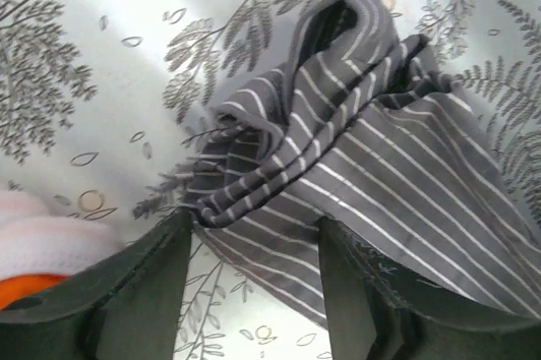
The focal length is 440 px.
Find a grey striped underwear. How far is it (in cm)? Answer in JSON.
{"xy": [346, 138], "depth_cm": 14.1}
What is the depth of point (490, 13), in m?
0.17
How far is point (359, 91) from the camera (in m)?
0.14
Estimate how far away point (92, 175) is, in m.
0.14
